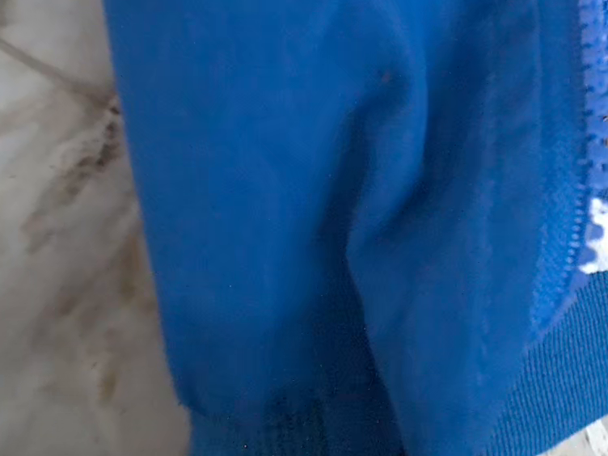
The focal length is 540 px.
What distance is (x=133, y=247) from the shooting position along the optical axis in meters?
0.133

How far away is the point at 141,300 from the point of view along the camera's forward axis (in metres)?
0.133

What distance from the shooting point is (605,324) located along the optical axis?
0.164 metres

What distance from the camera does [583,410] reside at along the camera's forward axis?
0.527ft

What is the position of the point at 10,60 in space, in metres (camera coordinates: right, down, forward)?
(-0.060, -0.034, 0.130)

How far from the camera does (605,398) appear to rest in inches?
6.44

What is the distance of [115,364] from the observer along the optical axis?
5.14 inches

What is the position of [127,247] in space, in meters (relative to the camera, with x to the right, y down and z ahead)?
(-0.037, 0.003, 0.133)

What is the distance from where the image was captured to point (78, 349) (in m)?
0.129

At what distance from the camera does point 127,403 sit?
13.0 cm

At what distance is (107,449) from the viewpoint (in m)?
0.129

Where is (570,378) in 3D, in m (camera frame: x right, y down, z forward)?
(0.083, 0.044, 0.160)
